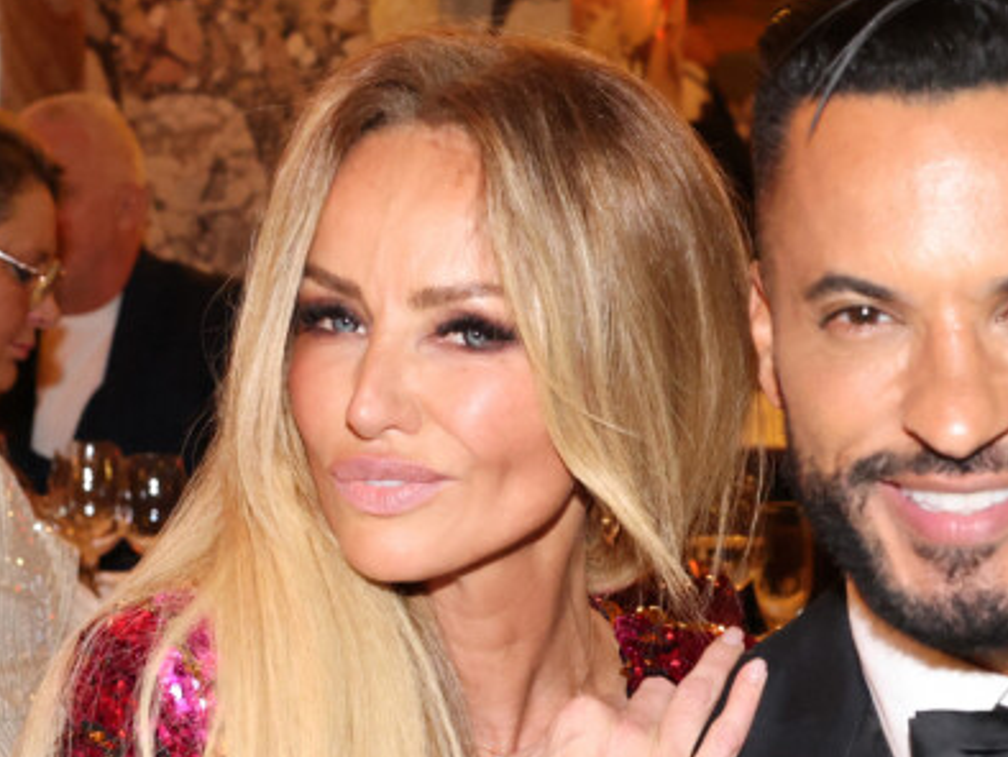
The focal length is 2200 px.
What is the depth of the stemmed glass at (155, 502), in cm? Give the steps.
Edge pixels: (148, 453), (145, 551)
Real size ≈ 17.5 cm
Size in pixels = sqrt((148 - 145)^2 + (551 - 453)^2) = 98 px
Depth = focal length * real size / size in pixels = 2200 * 17.5 / 98 = 392.9 cm
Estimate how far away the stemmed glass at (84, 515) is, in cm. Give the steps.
Edge pixels: (91, 442), (86, 570)
Real size ≈ 23.1 cm
Size in pixels = sqrt((91 - 86)^2 + (570 - 442)^2) = 128 px
Depth = focal length * real size / size in pixels = 2200 * 23.1 / 128 = 397.0 cm
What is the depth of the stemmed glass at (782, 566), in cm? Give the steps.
Edge pixels: (790, 502), (776, 629)
Real size ≈ 17.5 cm
Size in pixels = sqrt((790 - 776)^2 + (629 - 502)^2) = 128 px
Depth = focal length * real size / size in pixels = 2200 * 17.5 / 128 = 300.8 cm
